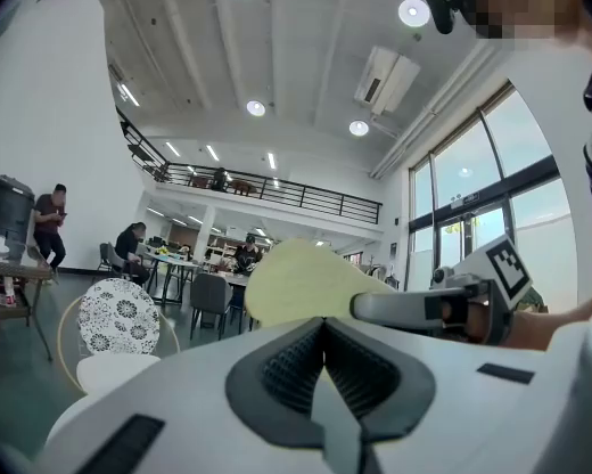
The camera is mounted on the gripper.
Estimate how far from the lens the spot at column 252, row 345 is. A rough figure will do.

I'd say 8 cm.

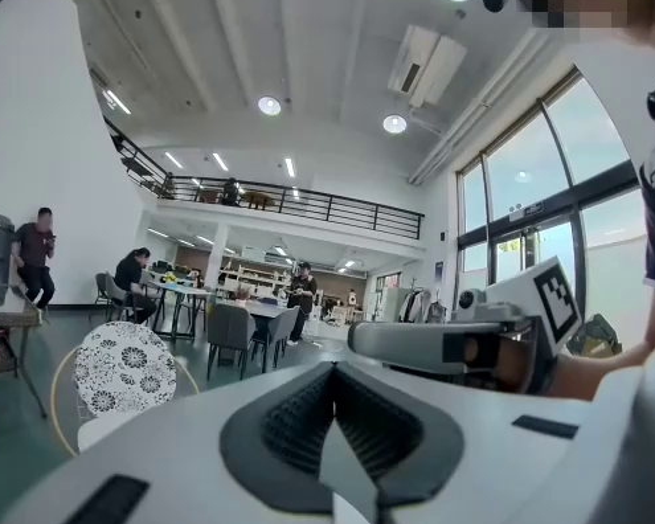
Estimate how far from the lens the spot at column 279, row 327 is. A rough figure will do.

I'd say 211 cm.

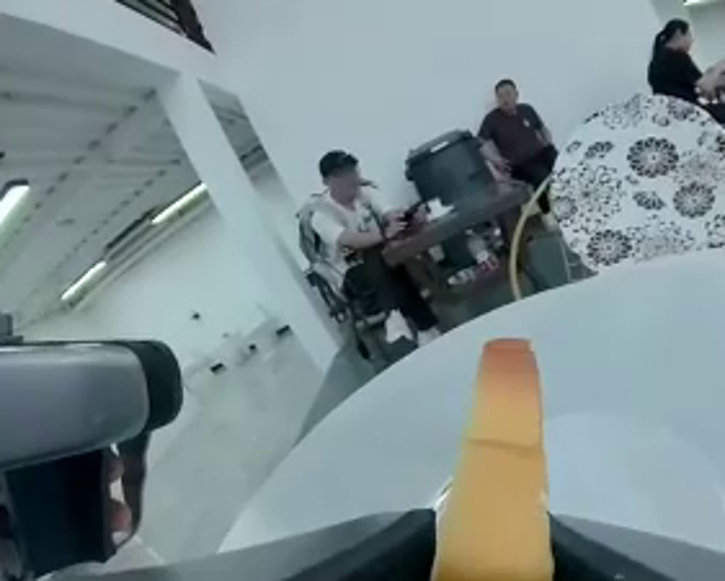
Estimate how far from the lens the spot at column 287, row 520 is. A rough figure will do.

I'd say 29 cm.

